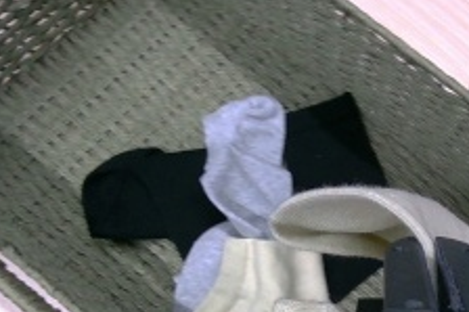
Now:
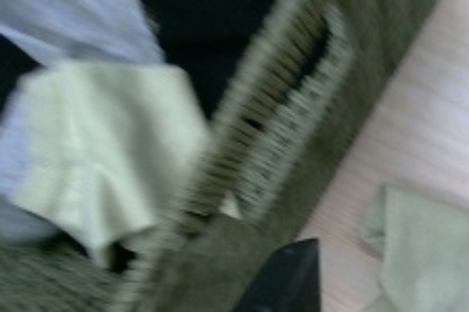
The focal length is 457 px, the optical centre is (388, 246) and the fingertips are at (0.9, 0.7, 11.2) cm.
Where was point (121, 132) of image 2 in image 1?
[283, 286]
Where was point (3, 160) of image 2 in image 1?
[188, 283]
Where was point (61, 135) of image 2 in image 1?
[241, 279]
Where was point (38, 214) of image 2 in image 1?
out of view
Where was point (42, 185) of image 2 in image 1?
[216, 306]
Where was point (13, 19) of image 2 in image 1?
[224, 199]
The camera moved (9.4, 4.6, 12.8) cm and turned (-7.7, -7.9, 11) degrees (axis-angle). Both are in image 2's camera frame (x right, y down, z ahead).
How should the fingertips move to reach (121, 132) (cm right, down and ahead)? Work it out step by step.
Same point in image 1: (283, 286)
Lens distortion: small
Corrected for the turn = (283, 286) rotated by (7.7, 7.9, -11) degrees = (351, 237)
Disparity in x = 351 - 121 = 230 px
Pixels from centre = 351 - 388 = -37 px
Depth = (focal length * move right - pixels from centre * move ahead) / disparity = (457 * 9.4 - (-37) * 12.8) / 230 = (4295.8 - (-473.6)) / 230 = 4769.4 / 230 = 20.7 cm
Right of the camera = (x - centre x) * depth / focal length = (121 - 388) * 20.7 / 457 = -12.1 cm
Down from the camera = (y - centre y) * depth / focal length = (132 - 246) * 20.7 / 457 = -5.2 cm
From the fingertips = (right, down, depth) - fingertips = (-12.1, -5.2, 20.7) - (0.9, 0.7, 11.2) = (-13.0, -5.9, 9.5) cm
Would closing now pinch that exact spot? no
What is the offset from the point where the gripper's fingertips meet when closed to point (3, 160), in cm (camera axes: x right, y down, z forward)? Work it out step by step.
Same point in image 1: (188, 283)
Lens distortion: small
Corrected for the turn = (188, 283) rotated by (7.7, 7.9, -11) degrees = (264, 251)
Disparity in x = 264 - 3 = 261 px
Pixels from centre = 264 - 388 = -124 px
Depth = (focal length * move right - pixels from centre * move ahead) / disparity = (457 * 9.4 - (-124) * 12.8) / 261 = (4295.8 - (-1587.2)) / 261 = 5883 / 261 = 22.5 cm
Right of the camera: about -19.2 cm
Down from the camera: about -4.3 cm
From the fingertips = (right, down, depth) - fingertips = (-19.2, -4.3, 22.5) - (0.9, 0.7, 11.2) = (-20.1, -5.0, 11.3) cm
Would closing now pinch that exact spot? no
